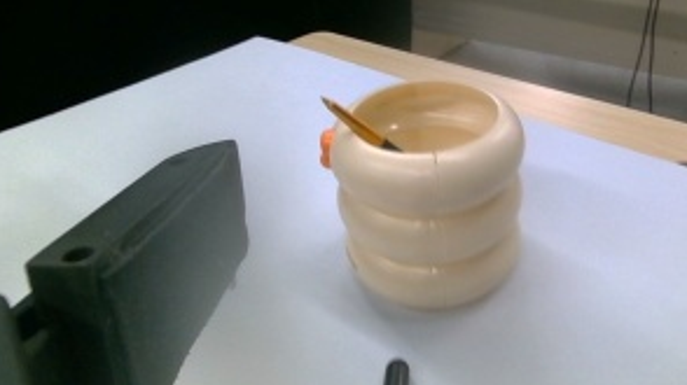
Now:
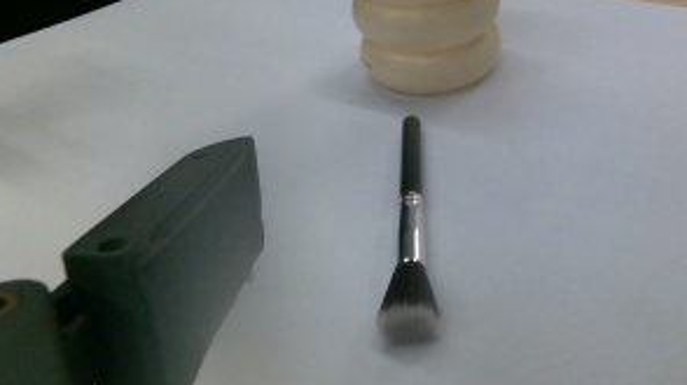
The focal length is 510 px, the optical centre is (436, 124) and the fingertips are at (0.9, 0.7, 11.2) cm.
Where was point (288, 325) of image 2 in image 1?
out of view
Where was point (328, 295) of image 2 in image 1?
out of view
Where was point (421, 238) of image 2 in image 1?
out of view
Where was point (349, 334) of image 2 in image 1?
out of view
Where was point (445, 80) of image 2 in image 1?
[447, 296]
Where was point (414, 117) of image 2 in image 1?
[402, 362]
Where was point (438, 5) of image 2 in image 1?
[442, 217]
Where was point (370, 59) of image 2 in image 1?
[356, 258]
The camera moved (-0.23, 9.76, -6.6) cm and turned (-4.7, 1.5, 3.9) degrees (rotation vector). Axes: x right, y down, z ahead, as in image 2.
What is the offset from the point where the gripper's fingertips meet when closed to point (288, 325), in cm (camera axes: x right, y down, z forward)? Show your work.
In image 1: out of view, so can't triangulate
Depth by eye ~ 21.1 cm
Right of the camera = (x - centre x) * depth / focal length = (288 - 436) * 21.1 / 510 = -6.1 cm
Down from the camera = (y - centre y) * depth / focal length = (325 - 124) * 21.1 / 510 = 8.3 cm
From the fingertips = (right, down, depth) - fingertips = (-6.1, 8.3, 21.1) - (0.9, 0.7, 11.2) = (-7.0, 7.6, 9.9) cm
Between the fingers? no
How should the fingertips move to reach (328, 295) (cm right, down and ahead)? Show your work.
In image 1: out of view, so can't triangulate
Depth by eye ~ 22.2 cm
Right of the camera = (x - centre x) * depth / focal length = (328 - 436) * 22.2 / 510 = -4.7 cm
Down from the camera = (y - centre y) * depth / focal length = (295 - 124) * 22.2 / 510 = 7.4 cm
From the fingertips = (right, down, depth) - fingertips = (-4.7, 7.4, 22.2) - (0.9, 0.7, 11.2) = (-5.6, 6.7, 11.0) cm
Between the fingers? no
